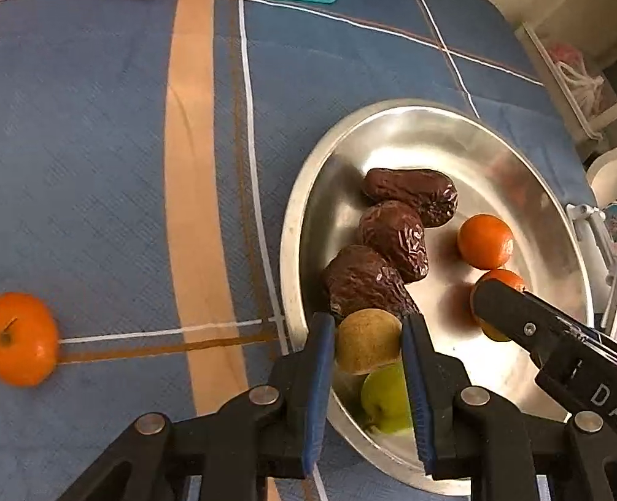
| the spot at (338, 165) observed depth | 18.1 cm. |
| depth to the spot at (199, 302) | 15.8 cm. |
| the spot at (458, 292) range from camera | 21.2 cm. |
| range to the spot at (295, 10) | 23.5 cm. |
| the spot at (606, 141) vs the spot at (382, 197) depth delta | 18.9 cm. |
